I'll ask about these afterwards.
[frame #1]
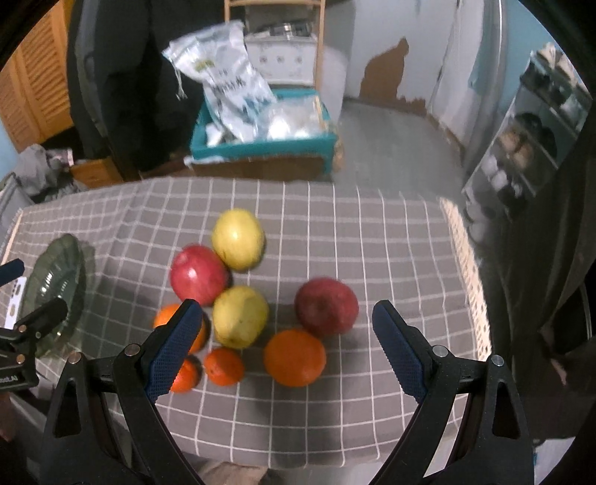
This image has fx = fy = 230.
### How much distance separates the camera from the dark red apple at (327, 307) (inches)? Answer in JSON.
{"result_in": 9.4}

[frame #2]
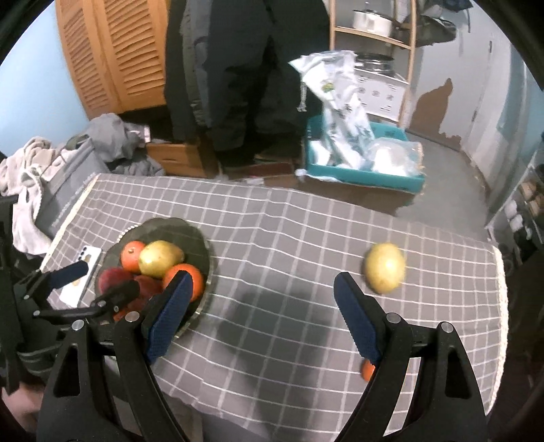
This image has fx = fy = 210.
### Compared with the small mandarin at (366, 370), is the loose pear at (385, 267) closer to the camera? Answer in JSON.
{"result": false}

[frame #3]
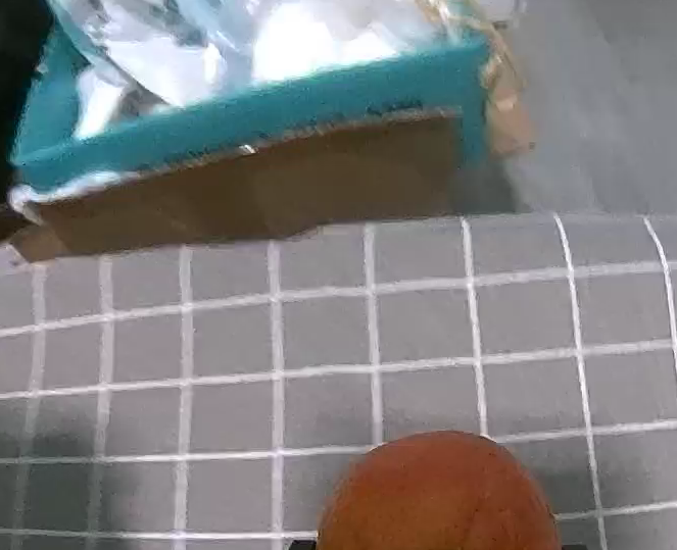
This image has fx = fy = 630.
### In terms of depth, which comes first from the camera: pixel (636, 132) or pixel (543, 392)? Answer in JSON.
{"result": "pixel (543, 392)"}

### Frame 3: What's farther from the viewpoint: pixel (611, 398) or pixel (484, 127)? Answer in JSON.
{"result": "pixel (484, 127)"}

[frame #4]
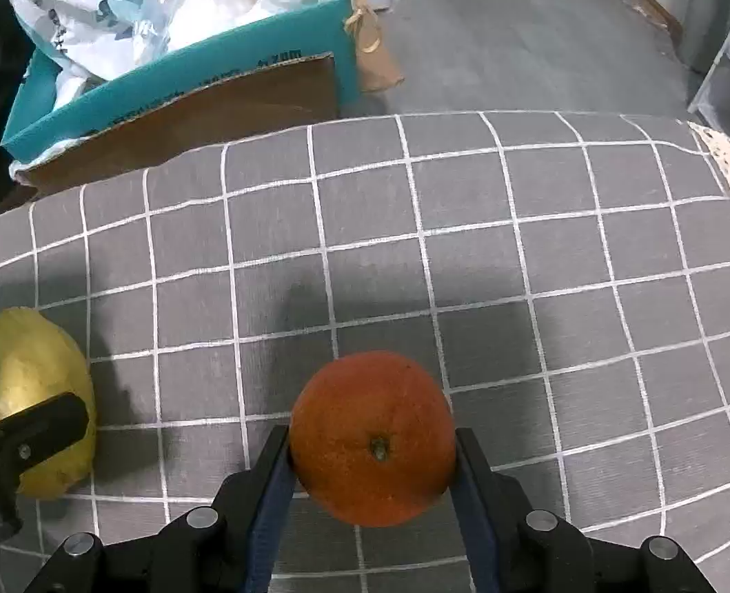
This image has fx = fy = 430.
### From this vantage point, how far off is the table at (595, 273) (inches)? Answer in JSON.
{"result_in": 6.4}

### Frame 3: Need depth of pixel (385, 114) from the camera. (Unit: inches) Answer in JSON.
{"result_in": 17.2}

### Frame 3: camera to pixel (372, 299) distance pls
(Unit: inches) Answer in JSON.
{"result_in": 10.1}

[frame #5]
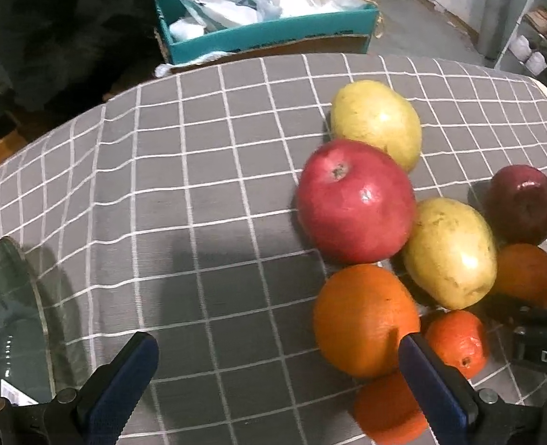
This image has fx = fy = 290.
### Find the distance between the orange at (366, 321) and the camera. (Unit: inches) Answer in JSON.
{"result_in": 4.8}

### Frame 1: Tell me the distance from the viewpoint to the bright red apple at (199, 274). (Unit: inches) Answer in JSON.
{"result_in": 9.4}

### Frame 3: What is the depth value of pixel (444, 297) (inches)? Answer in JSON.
{"result_in": 9.9}

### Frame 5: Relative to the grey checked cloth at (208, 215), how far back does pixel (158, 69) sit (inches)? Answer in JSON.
{"result_in": 6.9}

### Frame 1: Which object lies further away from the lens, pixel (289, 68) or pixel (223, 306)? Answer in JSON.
{"result": "pixel (289, 68)"}

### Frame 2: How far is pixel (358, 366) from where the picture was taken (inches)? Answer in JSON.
{"result_in": 8.9}

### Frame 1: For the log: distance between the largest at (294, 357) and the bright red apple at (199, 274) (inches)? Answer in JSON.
{"result_in": 5.3}

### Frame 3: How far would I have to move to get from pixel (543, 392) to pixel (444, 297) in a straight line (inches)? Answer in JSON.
{"result_in": 2.2}

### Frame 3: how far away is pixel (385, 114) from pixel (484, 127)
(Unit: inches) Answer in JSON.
{"result_in": 3.1}

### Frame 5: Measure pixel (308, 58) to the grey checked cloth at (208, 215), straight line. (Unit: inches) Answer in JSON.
{"result_in": 7.2}

